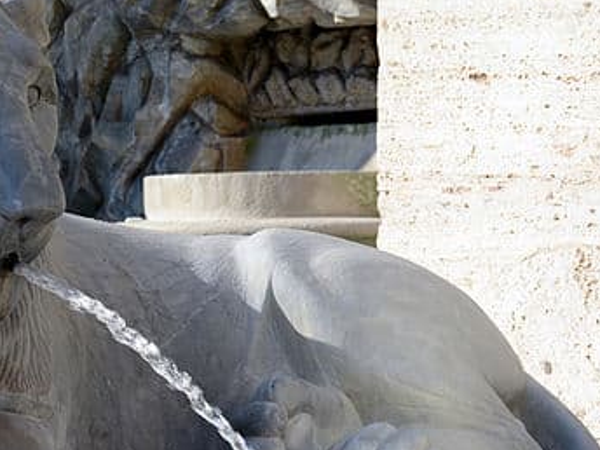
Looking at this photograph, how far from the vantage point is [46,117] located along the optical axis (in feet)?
11.0

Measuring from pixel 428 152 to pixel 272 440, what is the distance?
206cm

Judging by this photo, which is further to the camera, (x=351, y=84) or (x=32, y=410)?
(x=351, y=84)

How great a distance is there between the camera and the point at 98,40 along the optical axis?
34.7 feet

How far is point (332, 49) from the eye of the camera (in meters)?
9.88

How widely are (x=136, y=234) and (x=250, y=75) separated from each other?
611 cm

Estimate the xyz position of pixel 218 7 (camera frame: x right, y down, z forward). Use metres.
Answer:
(-0.41, -1.10, 10.04)

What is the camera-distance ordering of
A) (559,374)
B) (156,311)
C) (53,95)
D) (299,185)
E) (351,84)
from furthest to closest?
(351,84) > (299,185) > (559,374) > (156,311) > (53,95)

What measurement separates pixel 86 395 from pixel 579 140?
7.03 feet

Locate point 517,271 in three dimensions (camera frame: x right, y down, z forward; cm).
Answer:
(62, 13, 563)

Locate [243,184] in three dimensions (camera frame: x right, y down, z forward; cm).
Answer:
(-23, -16, 791)

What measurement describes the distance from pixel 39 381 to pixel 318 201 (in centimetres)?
451

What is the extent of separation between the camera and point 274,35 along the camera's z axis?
10.1 meters

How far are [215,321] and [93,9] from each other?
6.71 meters

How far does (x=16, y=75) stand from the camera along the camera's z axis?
325cm

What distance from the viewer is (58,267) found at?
3774 millimetres

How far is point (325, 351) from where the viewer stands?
163 inches

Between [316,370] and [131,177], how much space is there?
634 centimetres

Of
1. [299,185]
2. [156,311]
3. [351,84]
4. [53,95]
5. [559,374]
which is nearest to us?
[53,95]

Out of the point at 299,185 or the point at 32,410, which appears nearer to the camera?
the point at 32,410

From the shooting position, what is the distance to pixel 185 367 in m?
4.05

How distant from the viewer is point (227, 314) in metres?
4.16

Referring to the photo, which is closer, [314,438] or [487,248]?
[314,438]
